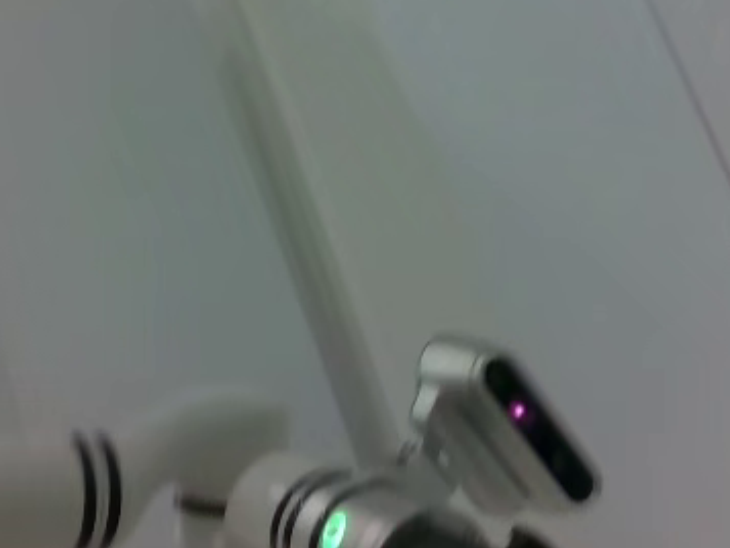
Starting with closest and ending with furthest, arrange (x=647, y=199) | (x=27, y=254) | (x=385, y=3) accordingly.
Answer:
(x=647, y=199) → (x=385, y=3) → (x=27, y=254)

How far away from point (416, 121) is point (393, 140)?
5.8 cm

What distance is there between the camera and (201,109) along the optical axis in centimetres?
145.5

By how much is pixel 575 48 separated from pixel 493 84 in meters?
0.118

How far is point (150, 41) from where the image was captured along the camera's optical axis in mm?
1455

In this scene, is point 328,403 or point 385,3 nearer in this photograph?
point 385,3

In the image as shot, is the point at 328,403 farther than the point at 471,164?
Yes

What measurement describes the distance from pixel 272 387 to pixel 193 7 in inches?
18.26

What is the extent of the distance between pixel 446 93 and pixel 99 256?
56.0 centimetres

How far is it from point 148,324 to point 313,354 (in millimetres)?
195

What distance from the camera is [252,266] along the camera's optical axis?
144.7 centimetres

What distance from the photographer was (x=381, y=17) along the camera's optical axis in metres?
1.103

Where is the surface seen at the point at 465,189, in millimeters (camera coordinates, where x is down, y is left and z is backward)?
(-73, -86, -1065)

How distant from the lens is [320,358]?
1.447 metres

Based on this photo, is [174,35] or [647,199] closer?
[647,199]

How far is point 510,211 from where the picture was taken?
101.0cm

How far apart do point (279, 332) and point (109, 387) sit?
20.3 centimetres

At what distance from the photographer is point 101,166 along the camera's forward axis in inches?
56.73

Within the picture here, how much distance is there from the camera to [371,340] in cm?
135.7

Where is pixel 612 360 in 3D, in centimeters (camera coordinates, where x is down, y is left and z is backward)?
(6.5, -18.7, -94.6)

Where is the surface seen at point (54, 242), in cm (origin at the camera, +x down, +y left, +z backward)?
(-3.7, 36.0, -143.1)

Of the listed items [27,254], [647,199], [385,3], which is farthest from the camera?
[27,254]

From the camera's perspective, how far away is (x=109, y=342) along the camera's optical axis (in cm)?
142.9
